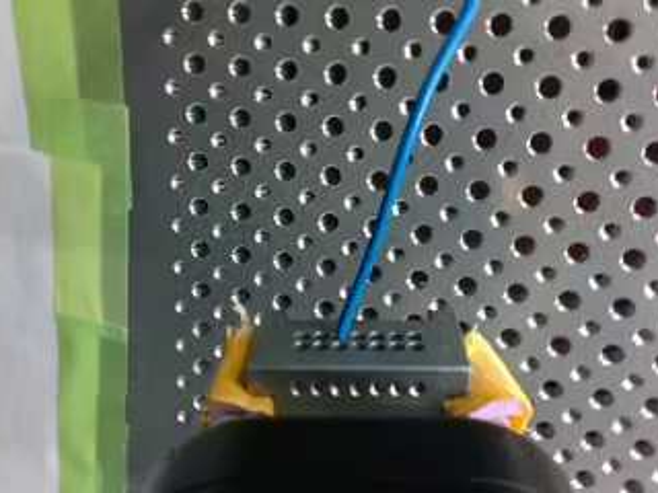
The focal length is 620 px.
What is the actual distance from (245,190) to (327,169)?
3.8 centimetres

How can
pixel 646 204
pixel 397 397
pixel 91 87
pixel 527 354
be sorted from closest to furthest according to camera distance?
1. pixel 397 397
2. pixel 646 204
3. pixel 527 354
4. pixel 91 87

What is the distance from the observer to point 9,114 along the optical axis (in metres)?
0.291

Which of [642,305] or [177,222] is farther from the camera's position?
[177,222]

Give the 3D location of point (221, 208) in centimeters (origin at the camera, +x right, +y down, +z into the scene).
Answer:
(-4.7, -1.7, 27.4)

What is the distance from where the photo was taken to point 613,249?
9.18 inches

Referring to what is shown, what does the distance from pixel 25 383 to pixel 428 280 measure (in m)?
0.230

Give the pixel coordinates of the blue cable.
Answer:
(406, 155)

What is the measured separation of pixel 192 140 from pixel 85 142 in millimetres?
53

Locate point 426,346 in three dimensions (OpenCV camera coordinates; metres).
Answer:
(0.019, 0.019, 0.117)

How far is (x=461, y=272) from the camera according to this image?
0.828 ft

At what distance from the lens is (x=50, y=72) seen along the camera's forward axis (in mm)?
279

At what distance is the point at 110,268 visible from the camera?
11.81 inches

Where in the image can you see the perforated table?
(632,206)

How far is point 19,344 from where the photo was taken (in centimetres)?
33.4

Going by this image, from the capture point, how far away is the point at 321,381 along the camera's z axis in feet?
0.370

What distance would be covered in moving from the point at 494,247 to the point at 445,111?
57 millimetres

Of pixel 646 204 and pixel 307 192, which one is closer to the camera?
pixel 646 204

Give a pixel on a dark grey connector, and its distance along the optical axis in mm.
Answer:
[360, 348], 118 mm

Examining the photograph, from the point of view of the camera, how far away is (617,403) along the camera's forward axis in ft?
0.819
